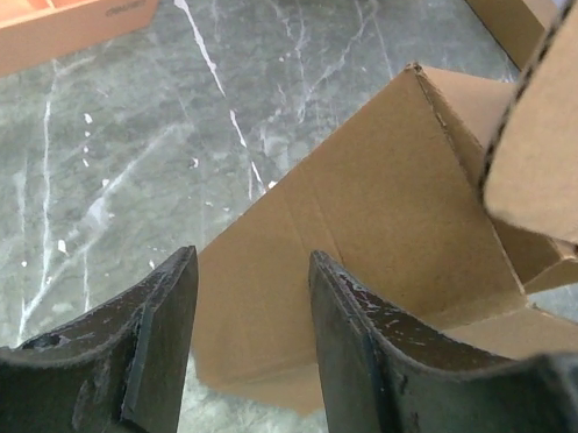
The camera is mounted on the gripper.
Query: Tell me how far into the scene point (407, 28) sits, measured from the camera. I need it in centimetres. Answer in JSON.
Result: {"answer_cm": 49.7}
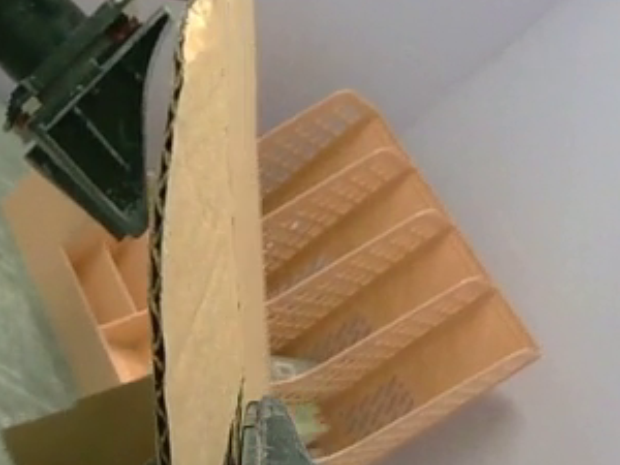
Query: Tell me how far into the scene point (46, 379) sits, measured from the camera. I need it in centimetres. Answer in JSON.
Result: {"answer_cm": 61.5}
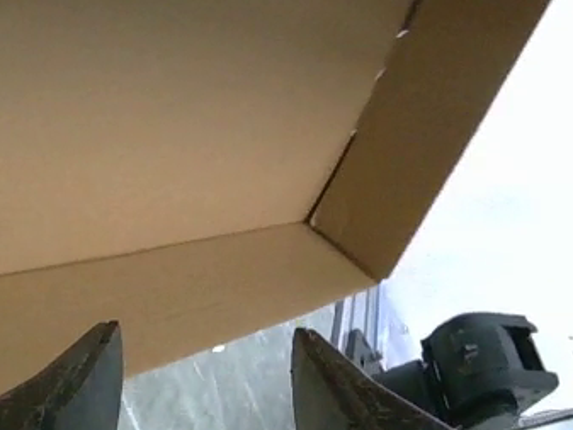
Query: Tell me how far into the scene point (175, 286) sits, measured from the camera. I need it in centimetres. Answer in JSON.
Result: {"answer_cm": 28.7}
